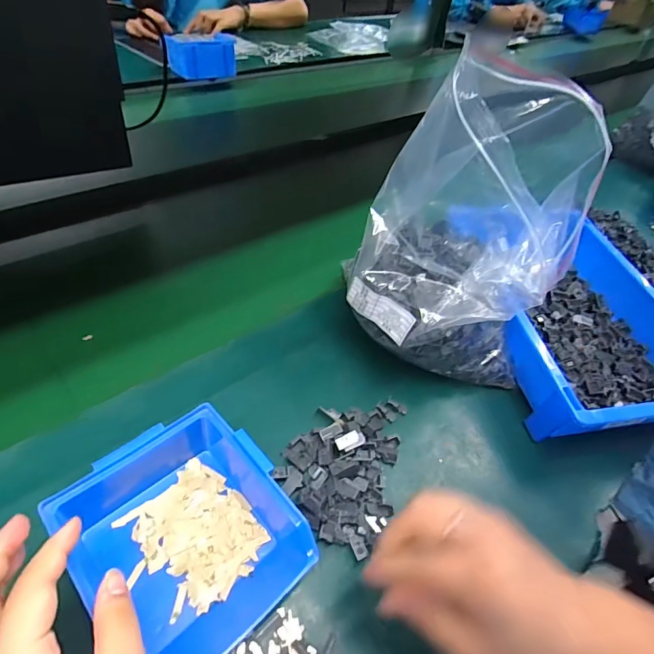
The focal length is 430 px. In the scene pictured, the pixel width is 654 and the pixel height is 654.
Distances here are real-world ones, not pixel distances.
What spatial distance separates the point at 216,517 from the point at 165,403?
0.114 m

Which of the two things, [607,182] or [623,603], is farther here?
[607,182]

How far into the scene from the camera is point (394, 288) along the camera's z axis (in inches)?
15.18

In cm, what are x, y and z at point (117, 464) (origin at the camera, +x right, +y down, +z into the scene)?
(-14.0, 9.2, 28.5)

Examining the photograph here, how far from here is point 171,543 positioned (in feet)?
1.014

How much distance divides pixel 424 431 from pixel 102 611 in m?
0.294

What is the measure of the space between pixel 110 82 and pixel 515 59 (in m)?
1.856

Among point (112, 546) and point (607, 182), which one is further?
point (607, 182)

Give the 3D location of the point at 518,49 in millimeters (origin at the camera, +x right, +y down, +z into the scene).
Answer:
(787, -1142, 1750)

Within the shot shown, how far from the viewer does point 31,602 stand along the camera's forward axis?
0.191 meters

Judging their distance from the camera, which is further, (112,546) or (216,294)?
(216,294)

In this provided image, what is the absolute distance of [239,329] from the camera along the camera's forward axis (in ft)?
1.486

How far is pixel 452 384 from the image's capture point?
46.0 cm

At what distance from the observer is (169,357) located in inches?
16.45

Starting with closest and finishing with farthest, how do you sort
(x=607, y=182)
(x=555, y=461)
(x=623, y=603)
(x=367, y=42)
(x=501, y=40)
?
(x=623, y=603) → (x=555, y=461) → (x=607, y=182) → (x=367, y=42) → (x=501, y=40)

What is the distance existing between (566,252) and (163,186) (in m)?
0.524

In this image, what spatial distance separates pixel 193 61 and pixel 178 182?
16.17 inches

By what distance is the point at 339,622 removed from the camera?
0.309 meters

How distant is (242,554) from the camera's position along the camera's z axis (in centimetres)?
31.1

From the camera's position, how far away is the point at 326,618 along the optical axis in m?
0.301

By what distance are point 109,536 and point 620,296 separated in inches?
23.83

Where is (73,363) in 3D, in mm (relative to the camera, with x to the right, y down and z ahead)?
(-245, 35, 410)

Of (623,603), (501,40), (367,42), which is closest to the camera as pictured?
(623,603)
